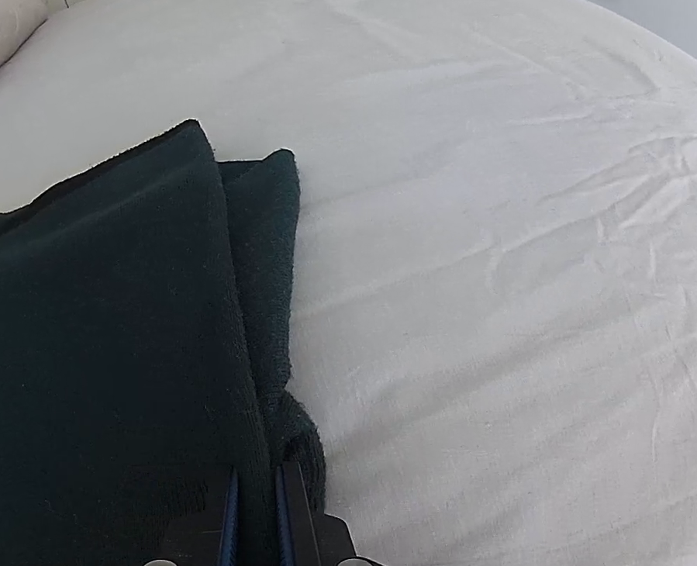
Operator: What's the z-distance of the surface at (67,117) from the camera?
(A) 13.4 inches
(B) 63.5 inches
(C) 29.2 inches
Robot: A
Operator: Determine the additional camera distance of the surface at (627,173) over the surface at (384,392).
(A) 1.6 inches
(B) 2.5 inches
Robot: B
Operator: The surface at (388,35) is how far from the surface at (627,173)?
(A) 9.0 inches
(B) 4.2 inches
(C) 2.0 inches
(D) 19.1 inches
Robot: A
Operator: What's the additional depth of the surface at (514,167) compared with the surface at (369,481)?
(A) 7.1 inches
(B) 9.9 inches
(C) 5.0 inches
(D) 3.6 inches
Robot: D
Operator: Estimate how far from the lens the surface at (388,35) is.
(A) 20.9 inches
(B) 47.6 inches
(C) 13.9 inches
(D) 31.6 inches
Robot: C
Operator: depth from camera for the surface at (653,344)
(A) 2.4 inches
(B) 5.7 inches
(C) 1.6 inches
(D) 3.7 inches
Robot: B
